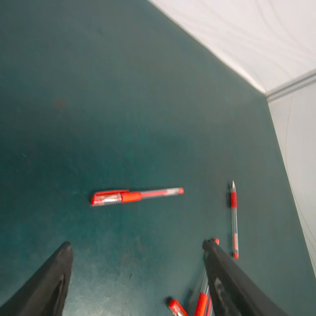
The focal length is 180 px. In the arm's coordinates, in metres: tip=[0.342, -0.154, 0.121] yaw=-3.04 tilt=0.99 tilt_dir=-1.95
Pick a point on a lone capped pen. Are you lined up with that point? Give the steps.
Lone capped pen: at (133, 196)
Spot straight below the gripper: (75, 239)
Error right in the image: about 0.067 m
Error up in the image: about 0.044 m
Image right, in the arm's axes = (cos(yaw), sin(yaw)) = (cos(-3.04), sin(-3.04)) = (-0.995, -0.101)
Image up, in the arm's axes = (-sin(yaw), cos(yaw)) = (0.101, -0.995)
Move = error right * image right + error up * image up = 0.067 * (-0.995, -0.101) + 0.044 * (0.101, -0.995) = (-0.062, -0.051) m
New position = tip + move = (0.342, -0.154) + (-0.062, -0.051) = (0.280, -0.205) m
Distance to move = sqrt((-0.062)^2 + (-0.051)^2) = 0.080 m
Lined up (within 0.02 m)? 0.080 >= 0.02, so no
